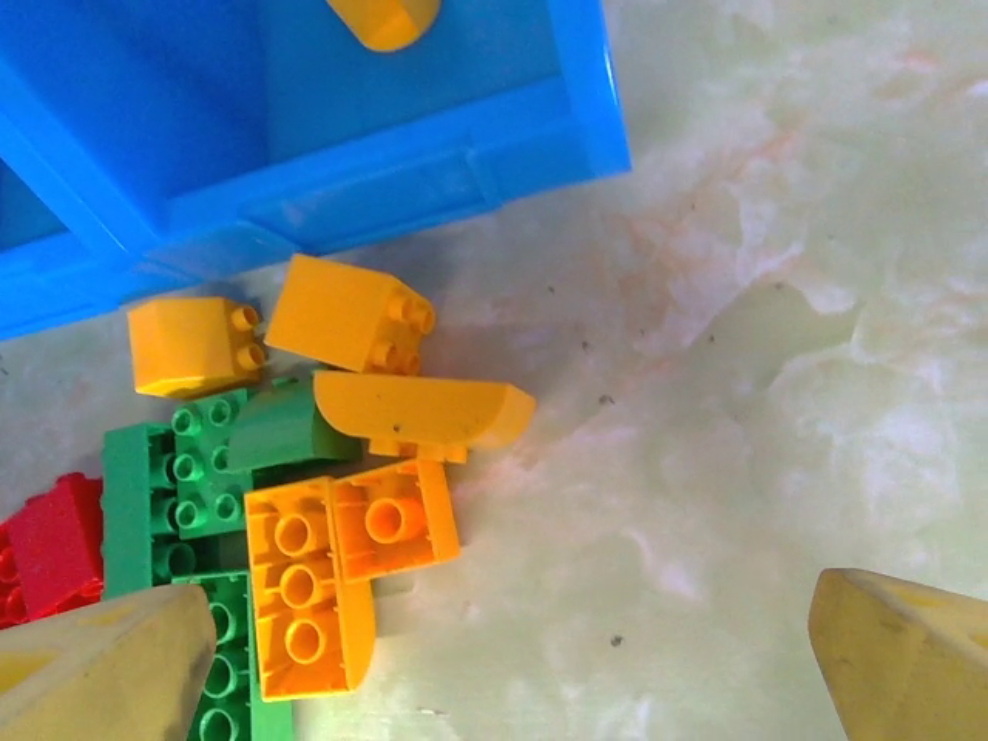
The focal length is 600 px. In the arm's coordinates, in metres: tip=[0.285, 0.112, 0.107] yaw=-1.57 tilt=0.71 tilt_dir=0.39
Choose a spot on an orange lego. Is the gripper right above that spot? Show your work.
Orange lego: at (348, 317)
Going straight down, the gripper lands at: (608, 554)
Gap right in the image ≈ -0.070 m
Gap up in the image ≈ 0.073 m
Image right, in the arm's axes = (cos(yaw), sin(yaw)) = (cos(-1.57), sin(-1.57)) = (0.001, -1.000)
Image up, in the arm's axes = (-sin(yaw), cos(yaw)) = (1.000, 0.001)
Move = gap right · image right + gap up · image up = -0.070 · (0.001, -1.000) + 0.073 · (1.000, 0.001) = (0.073, 0.070) m
New position = tip + move = (0.285, 0.112) + (0.073, 0.070) = (0.358, 0.182) m
Distance to move = √(0.073² + 0.070²) = 0.101 m
Lined up (within 0.02 m)? 0.101 ≥ 0.02, so no
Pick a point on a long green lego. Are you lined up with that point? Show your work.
Long green lego: at (280, 431)
Going straight down, the gripper lands at: (608, 554)
Gap right in the image ≈ -0.095 m
Gap up in the image ≈ 0.039 m
Image right, in the arm's axes = (cos(yaw), sin(yaw)) = (cos(-1.57), sin(-1.57)) = (0.001, -1.000)
Image up, in the arm's axes = (-sin(yaw), cos(yaw)) = (1.000, 0.001)
Move = gap right · image right + gap up · image up = -0.095 · (0.001, -1.000) + 0.039 · (1.000, 0.001) = (0.039, 0.095) m
New position = tip + move = (0.285, 0.112) + (0.039, 0.095) = (0.324, 0.207) m
Distance to move = √(0.039² + 0.095²) = 0.103 m
Lined up (within 0.02 m)? 0.103 ≥ 0.02, so no
